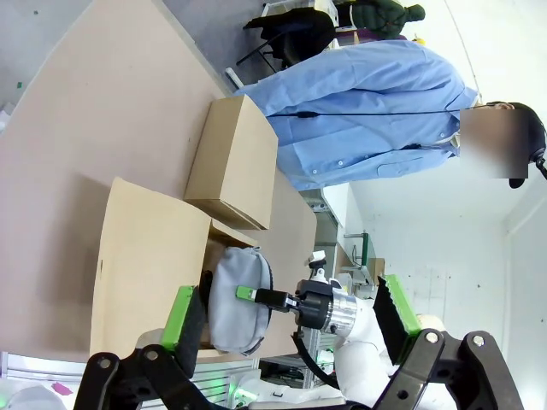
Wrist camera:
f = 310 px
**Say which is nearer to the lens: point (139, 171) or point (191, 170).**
point (139, 171)

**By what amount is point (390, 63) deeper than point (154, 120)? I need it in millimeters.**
204 mm

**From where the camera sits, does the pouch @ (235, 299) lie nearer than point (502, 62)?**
yes

